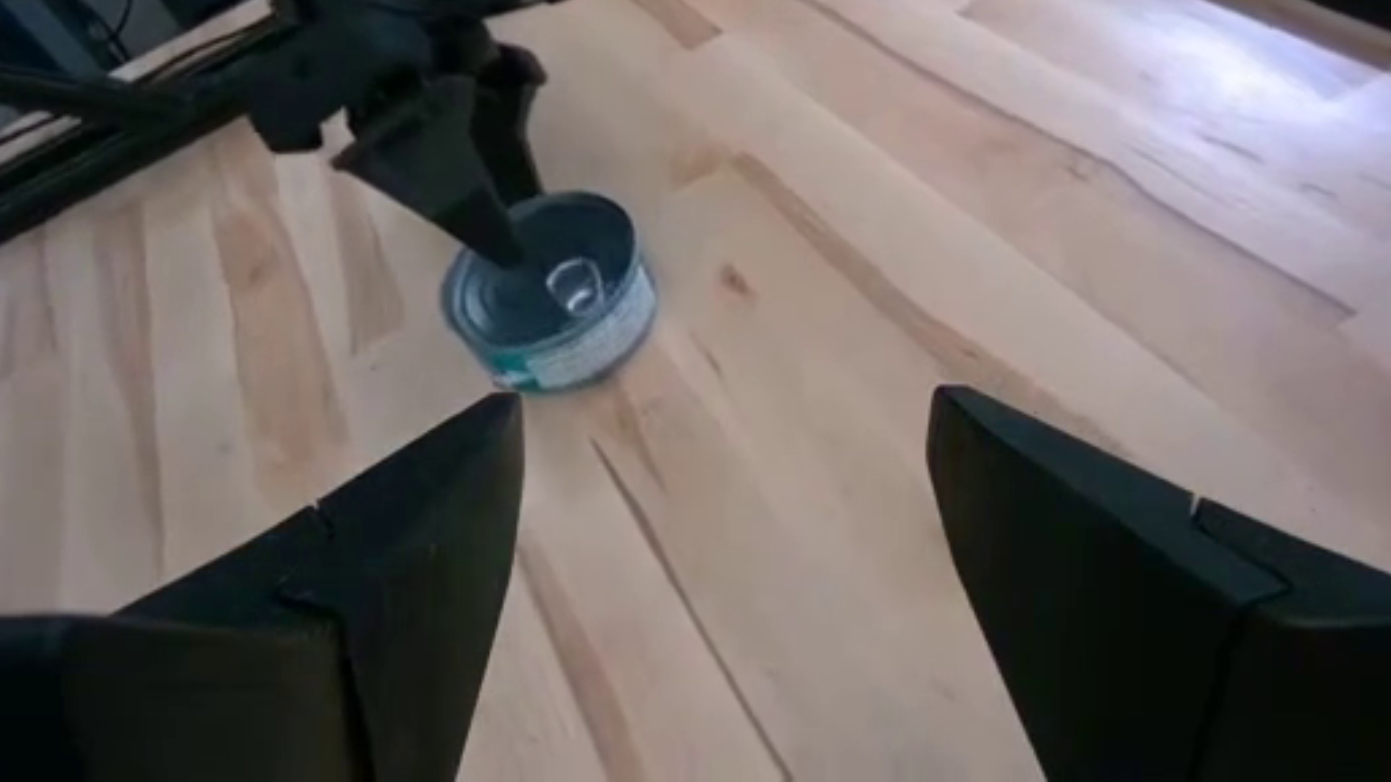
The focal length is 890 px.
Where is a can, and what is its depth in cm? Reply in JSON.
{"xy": [553, 317], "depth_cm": 35.1}
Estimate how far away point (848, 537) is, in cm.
28.3
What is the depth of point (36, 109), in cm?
54.8
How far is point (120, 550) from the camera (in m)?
0.370
